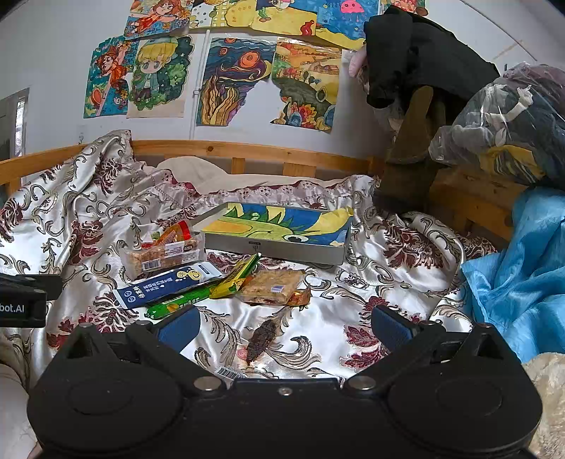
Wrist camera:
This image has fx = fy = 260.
(1) Okay, the orange packet at pixel [175, 230] versus the small orange wrapper at pixel [300, 297]: which one's closer to the camera?
(A) the orange packet
(B) the small orange wrapper
Solution: B
(2) What's the camera depth reading for the spot at pixel [107, 127]?
(A) 1.69 meters
(B) 0.84 meters
(C) 3.39 meters
Solution: B
(3) What is the distance between the camera and the dark dried strip at pixel [261, 337]?
(A) 0.16 meters
(B) 1.14 meters
(C) 0.31 meters
(D) 0.59 meters
Solution: C
(4) In this picture, how far from the camera is the shallow grey tray at pixel [275, 251]?
(A) 0.49 meters
(B) 0.27 meters
Solution: A
(5) Is the yellow-green wrapper at pixel [237, 277] farther from the camera than the spot at pixel [352, 262], or is it the other way around?
(A) the yellow-green wrapper at pixel [237, 277]
(B) the spot at pixel [352, 262]
Solution: B
